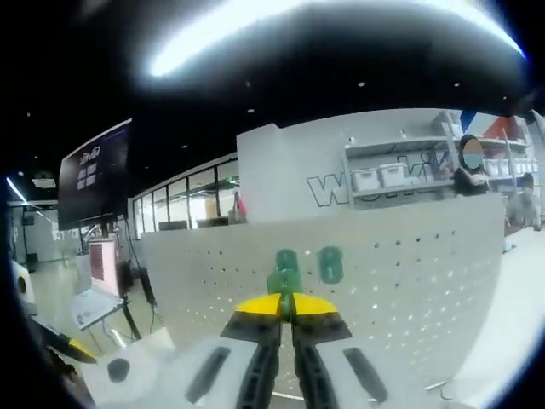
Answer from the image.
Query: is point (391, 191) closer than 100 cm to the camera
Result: Nope.
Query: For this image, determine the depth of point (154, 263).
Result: 33 cm.
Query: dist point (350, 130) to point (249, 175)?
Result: 180 cm.
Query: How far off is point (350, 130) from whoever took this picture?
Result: 250 cm.
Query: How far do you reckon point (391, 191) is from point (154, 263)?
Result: 214 cm.
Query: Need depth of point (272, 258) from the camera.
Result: 22 cm.
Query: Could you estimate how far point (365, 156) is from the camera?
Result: 226 cm.
